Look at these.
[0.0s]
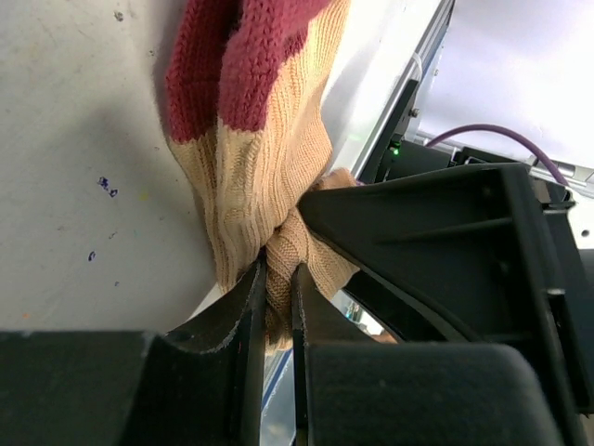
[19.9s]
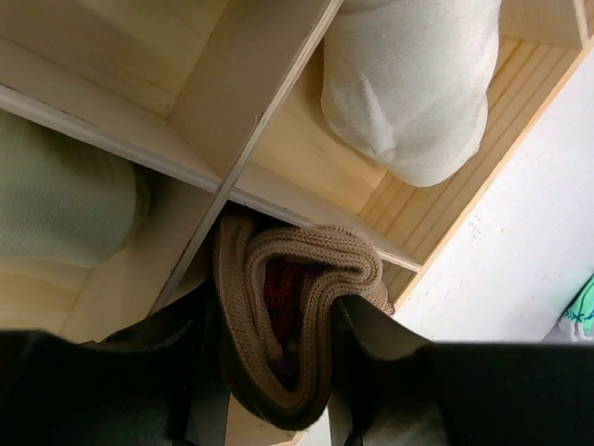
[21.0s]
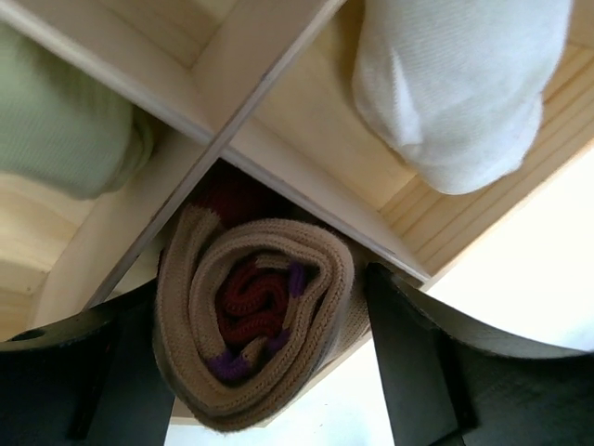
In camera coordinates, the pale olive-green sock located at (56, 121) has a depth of eight centimetres.
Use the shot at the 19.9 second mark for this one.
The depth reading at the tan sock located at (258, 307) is eleven centimetres.
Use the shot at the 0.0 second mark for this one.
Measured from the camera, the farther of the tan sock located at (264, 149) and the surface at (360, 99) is the surface at (360, 99).
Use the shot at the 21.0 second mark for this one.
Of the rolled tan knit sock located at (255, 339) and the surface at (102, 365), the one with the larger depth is the rolled tan knit sock located at (255, 339).
